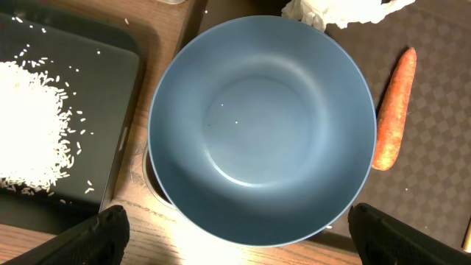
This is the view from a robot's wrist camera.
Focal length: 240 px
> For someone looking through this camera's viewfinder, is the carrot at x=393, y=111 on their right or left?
right
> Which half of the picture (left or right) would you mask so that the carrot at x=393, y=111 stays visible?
left
